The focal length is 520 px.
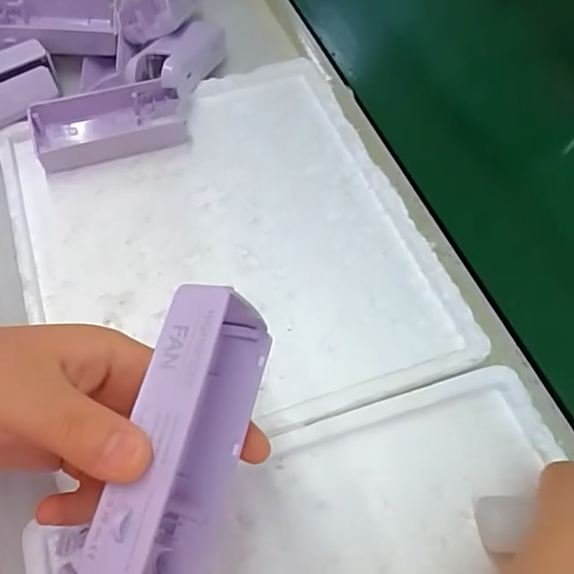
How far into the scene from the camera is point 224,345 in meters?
0.22

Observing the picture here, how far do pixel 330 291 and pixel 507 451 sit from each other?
0.420ft

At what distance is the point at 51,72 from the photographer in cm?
38.2

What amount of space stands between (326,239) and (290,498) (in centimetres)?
16.4

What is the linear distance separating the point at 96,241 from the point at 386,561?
25.1 cm

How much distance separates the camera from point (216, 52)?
428 millimetres

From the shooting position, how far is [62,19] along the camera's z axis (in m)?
0.41

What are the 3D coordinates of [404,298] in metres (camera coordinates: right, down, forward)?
(0.071, 0.007, 0.332)

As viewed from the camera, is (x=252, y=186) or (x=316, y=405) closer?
(x=316, y=405)

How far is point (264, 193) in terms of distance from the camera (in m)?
0.36

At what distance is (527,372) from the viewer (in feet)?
1.12

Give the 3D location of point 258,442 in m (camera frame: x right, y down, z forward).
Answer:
(-0.012, 0.063, 0.210)

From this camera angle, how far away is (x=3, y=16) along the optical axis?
405 millimetres

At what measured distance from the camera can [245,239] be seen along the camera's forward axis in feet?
1.14

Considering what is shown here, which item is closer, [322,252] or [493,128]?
[322,252]

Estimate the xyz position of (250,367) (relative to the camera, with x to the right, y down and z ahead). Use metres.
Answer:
(-0.016, 0.033, 0.211)

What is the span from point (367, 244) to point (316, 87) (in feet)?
0.49

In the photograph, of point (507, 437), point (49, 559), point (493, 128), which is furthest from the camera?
point (493, 128)

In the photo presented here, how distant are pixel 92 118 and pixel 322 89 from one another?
0.588 feet

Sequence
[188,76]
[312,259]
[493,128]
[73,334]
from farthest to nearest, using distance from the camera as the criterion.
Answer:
[493,128] > [188,76] > [312,259] > [73,334]

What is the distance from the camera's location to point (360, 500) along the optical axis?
0.27 meters

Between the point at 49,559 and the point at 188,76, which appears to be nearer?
the point at 49,559

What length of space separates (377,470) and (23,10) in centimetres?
43.6
